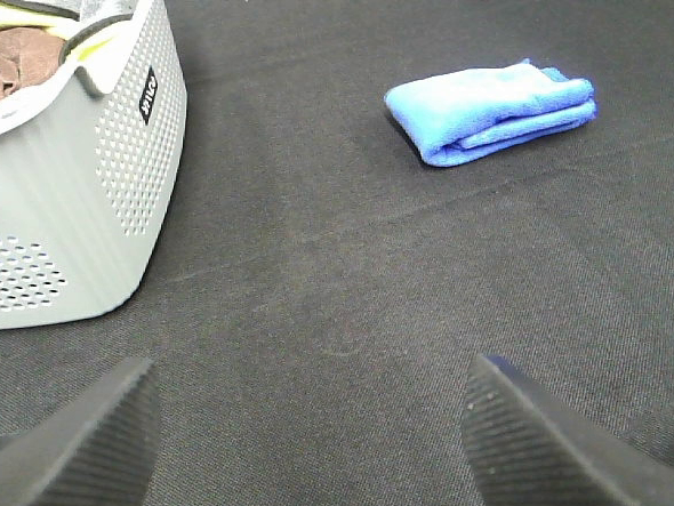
Along the direction of approach, how far does the towel at pixel (466, 114) lie ahead of the tips?
a. 0.207 meters
b. 0.757 meters
c. 0.396 meters

c

Would lining up on the towel at pixel (466, 114) mean heading right?
a. No
b. Yes

b

